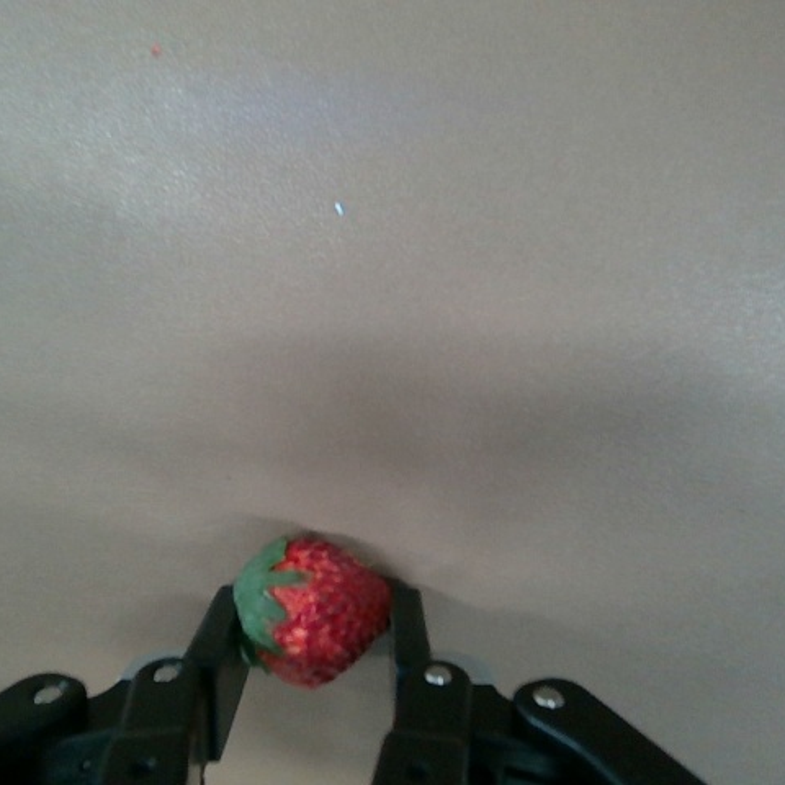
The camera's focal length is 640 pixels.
the strawberry physical width (cm) = 3.3
